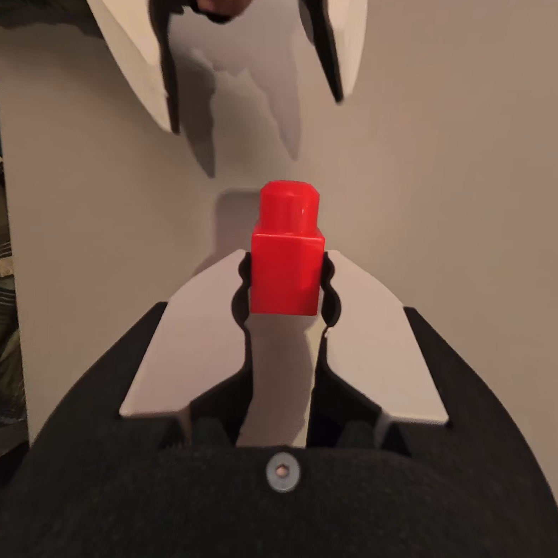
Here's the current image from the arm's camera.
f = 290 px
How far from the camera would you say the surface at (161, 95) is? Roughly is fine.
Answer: 10 cm.
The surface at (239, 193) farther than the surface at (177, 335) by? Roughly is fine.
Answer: 16 cm.
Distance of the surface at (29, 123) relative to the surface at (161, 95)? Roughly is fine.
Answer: 23 cm.
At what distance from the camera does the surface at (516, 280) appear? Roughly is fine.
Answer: 23 cm.
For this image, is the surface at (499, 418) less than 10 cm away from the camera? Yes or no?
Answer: Yes.
